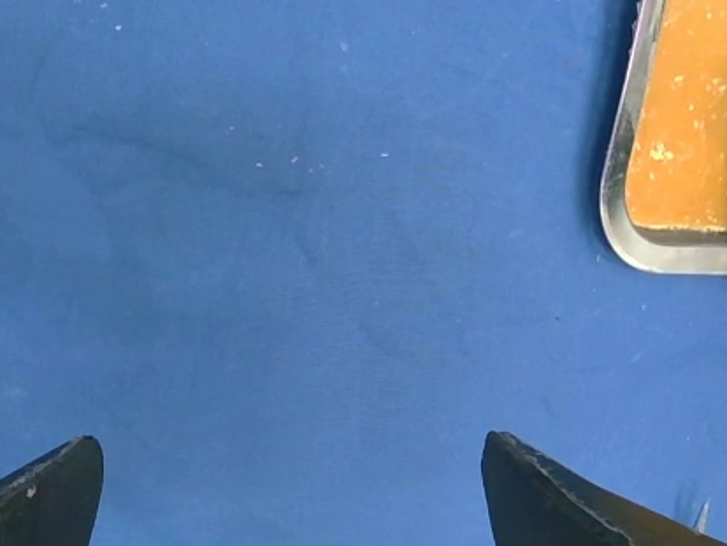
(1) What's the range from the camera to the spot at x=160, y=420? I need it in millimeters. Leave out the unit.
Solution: 229
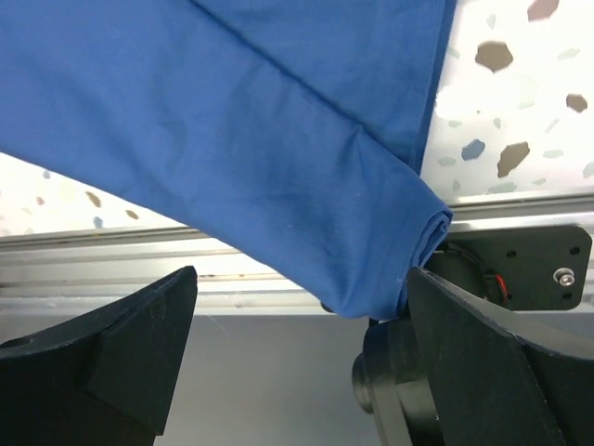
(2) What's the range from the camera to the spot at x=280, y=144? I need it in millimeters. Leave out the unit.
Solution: 241
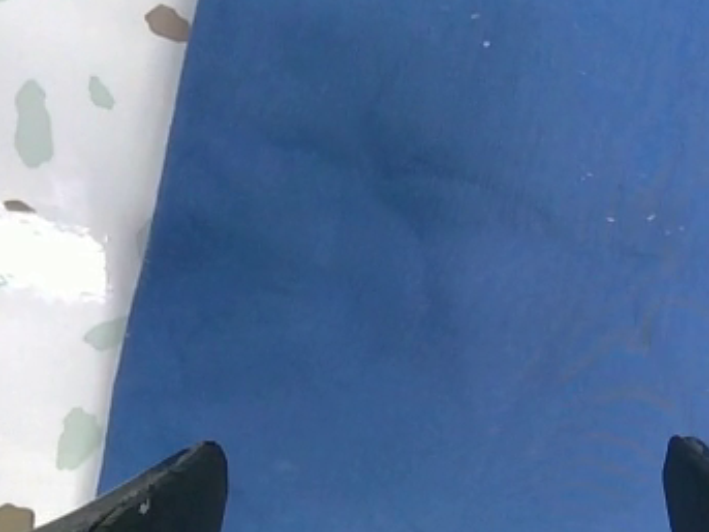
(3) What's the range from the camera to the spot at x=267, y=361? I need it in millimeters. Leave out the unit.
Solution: 202
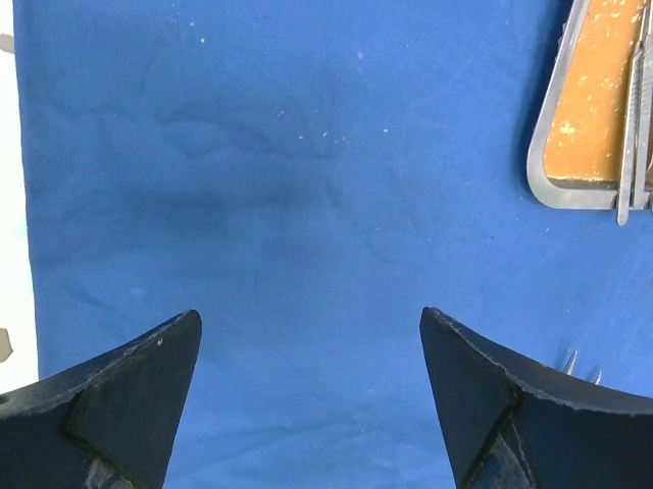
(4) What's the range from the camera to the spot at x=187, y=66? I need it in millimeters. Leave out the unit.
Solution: 160
